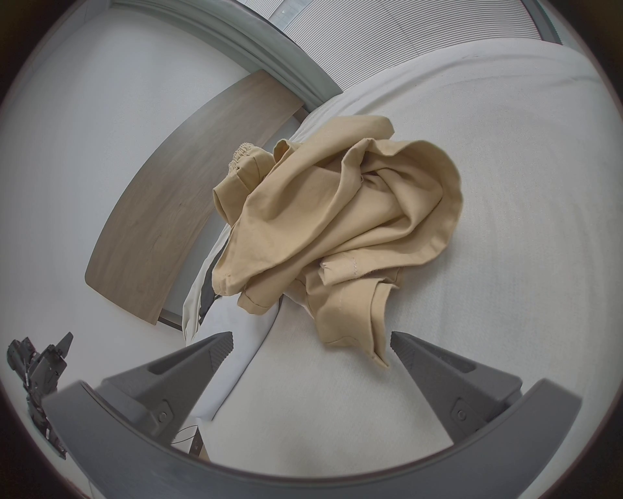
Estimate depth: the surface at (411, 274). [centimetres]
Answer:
That's 12 cm.
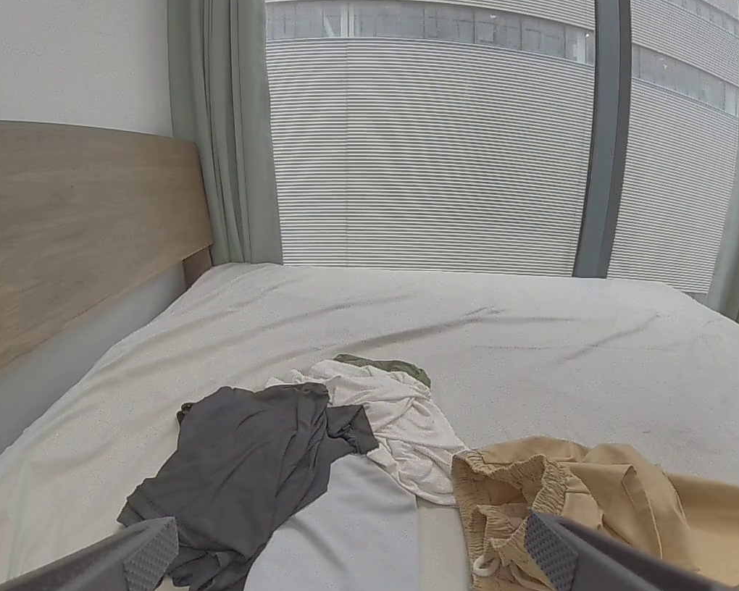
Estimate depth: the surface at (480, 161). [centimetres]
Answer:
That's 148 cm.
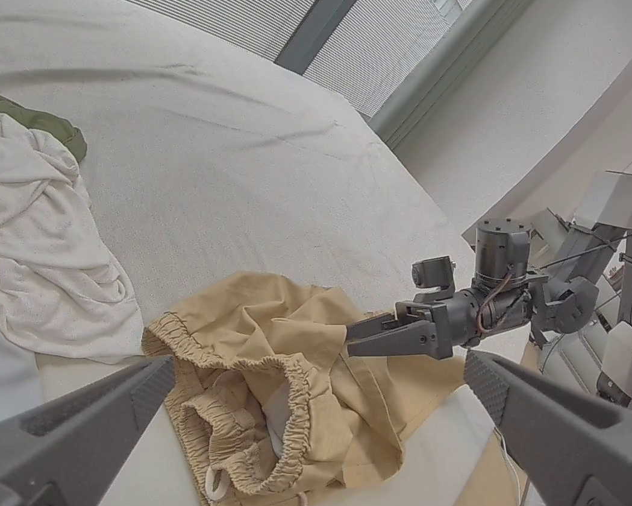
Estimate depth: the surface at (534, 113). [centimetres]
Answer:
That's 163 cm.
